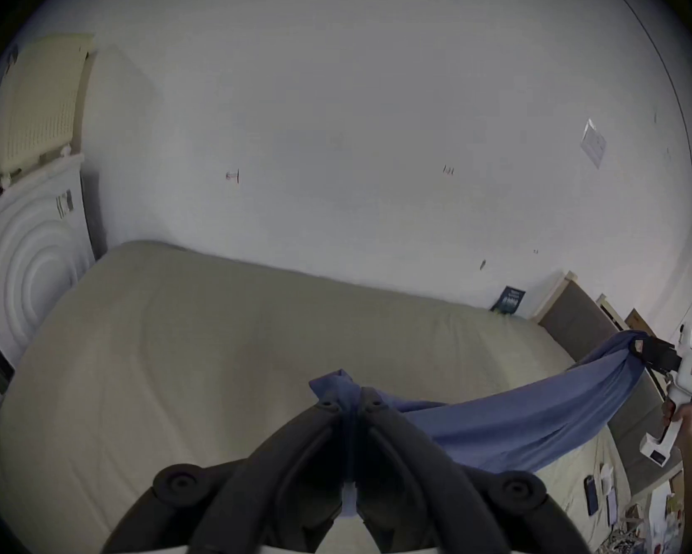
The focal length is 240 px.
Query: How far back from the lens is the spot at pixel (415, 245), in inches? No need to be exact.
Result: 32 inches
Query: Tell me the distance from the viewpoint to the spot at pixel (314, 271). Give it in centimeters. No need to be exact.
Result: 83 centimeters
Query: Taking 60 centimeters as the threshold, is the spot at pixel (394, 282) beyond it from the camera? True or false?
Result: true
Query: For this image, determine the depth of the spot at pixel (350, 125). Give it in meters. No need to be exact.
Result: 0.57 meters
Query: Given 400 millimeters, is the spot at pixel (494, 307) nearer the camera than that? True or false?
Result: false
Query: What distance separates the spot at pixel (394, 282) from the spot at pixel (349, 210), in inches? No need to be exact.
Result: 13 inches
